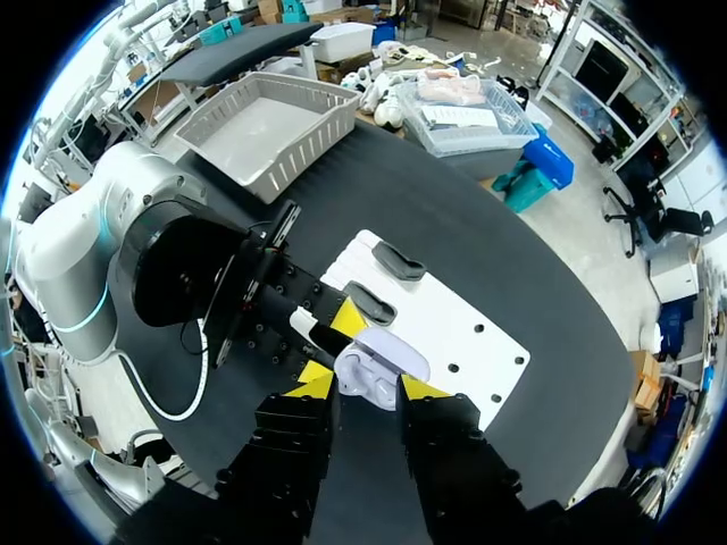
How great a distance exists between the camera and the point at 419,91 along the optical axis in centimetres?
58.0

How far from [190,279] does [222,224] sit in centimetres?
3.7

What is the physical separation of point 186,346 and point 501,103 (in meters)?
0.979

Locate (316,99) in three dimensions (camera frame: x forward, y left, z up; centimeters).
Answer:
(35.4, 10.1, 36.1)

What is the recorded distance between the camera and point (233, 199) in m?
0.345

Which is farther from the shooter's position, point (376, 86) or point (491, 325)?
point (376, 86)

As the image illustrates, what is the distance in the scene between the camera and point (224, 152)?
1.235 ft

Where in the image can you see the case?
(382, 363)

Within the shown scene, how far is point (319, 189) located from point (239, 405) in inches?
13.54

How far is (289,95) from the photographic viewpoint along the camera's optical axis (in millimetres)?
376

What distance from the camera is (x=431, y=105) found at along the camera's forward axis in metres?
0.555

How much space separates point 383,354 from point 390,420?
8.04 inches

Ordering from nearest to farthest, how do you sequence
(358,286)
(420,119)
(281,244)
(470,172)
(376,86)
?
1. (281,244)
2. (358,286)
3. (420,119)
4. (470,172)
5. (376,86)

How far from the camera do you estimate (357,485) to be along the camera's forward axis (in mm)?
245

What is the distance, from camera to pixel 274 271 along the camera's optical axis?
0.145 meters

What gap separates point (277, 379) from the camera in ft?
0.922

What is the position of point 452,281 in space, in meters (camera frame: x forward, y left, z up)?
(0.306, -0.112, 0.005)

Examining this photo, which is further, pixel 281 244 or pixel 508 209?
pixel 508 209
